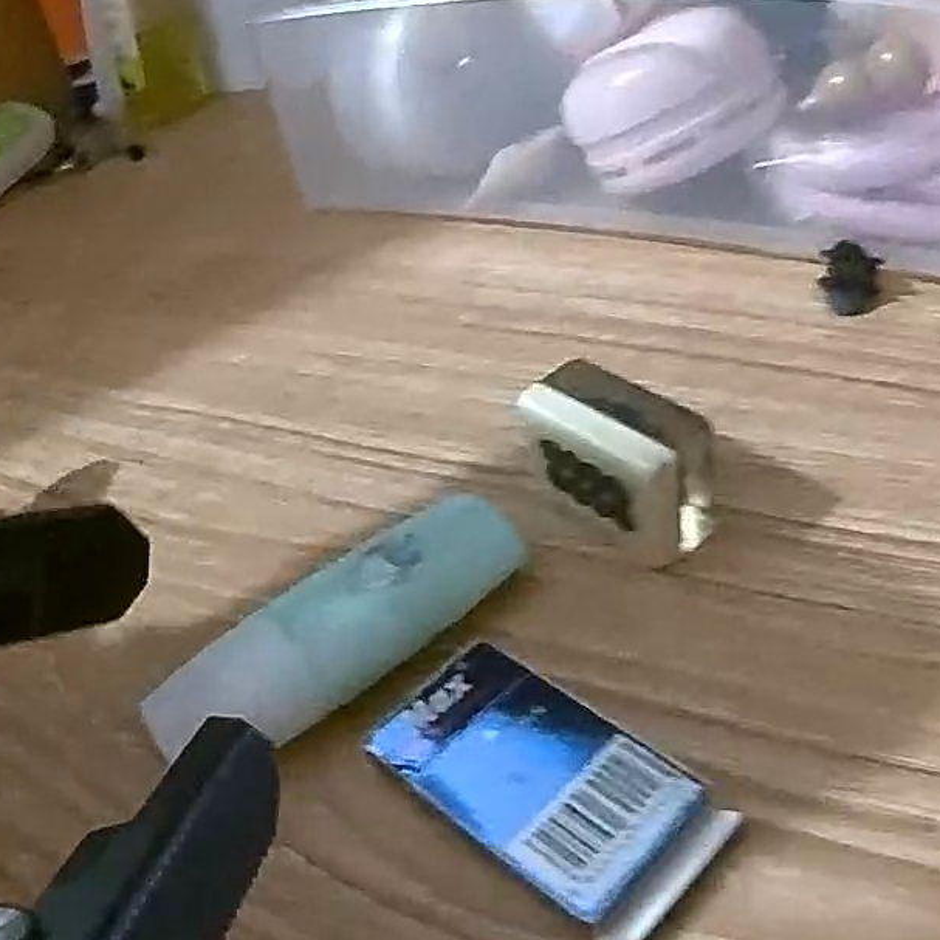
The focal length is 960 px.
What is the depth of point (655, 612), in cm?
16.2
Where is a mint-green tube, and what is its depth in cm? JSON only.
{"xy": [358, 640], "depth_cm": 14.9}
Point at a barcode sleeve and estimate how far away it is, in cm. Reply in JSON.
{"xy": [572, 807], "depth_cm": 12.7}
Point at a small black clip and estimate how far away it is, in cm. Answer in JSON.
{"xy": [849, 276], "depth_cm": 22.4}
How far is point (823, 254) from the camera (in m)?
0.230
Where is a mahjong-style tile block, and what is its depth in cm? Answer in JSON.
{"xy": [621, 465], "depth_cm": 15.8}
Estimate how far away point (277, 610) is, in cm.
15.1
